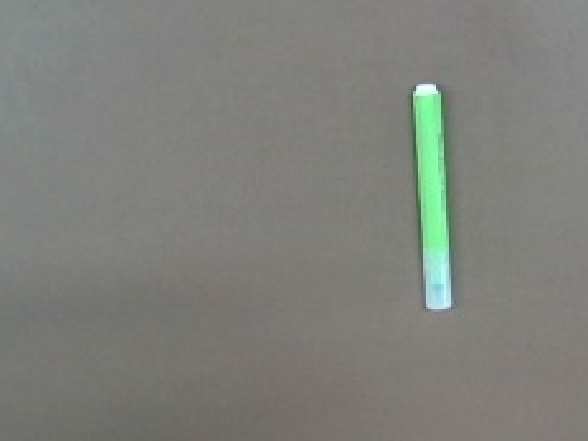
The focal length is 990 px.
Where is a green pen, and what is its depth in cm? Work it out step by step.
Location: (427, 100)
Endpoints: (426, 84), (438, 307)
Apparent size = sqrt((438 - 426)^2 + (307 - 84)^2) = 223 px
Actual size ≈ 13.2 cm
Distance = focal length * actual size / apparent size = 990 * 13.2 / 223 = 58.6 cm
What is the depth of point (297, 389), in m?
0.601
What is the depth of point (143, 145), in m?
0.583
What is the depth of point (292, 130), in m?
0.580
